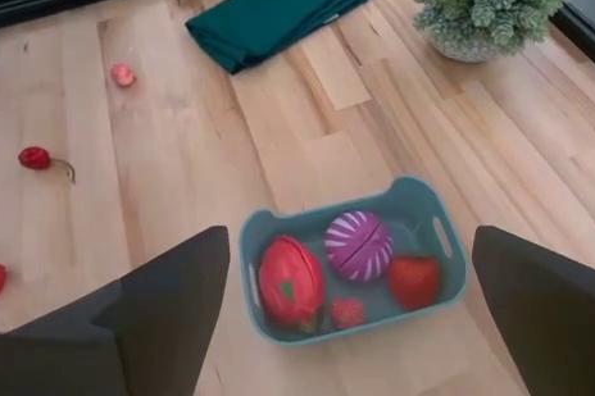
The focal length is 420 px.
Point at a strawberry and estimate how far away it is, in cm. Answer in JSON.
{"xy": [416, 280], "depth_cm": 30.9}
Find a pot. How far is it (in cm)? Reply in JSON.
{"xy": [466, 51], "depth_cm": 43.4}
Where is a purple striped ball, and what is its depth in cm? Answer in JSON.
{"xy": [358, 244], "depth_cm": 31.6}
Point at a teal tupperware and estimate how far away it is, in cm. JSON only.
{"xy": [440, 240], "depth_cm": 31.9}
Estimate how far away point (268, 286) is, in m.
0.301
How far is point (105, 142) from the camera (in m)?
0.434
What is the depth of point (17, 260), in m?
0.370
